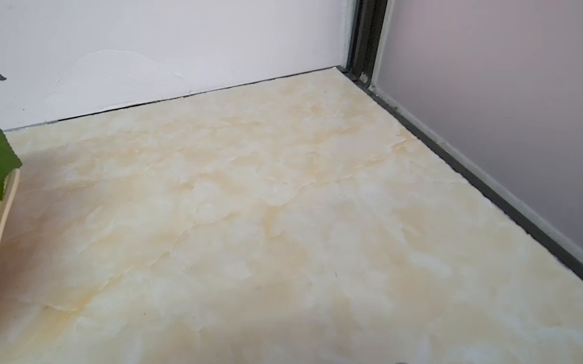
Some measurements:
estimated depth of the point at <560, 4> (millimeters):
300
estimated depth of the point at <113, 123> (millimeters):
383
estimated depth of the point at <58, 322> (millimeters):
183
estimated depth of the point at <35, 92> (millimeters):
384
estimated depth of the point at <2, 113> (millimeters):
376
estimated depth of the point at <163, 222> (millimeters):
257
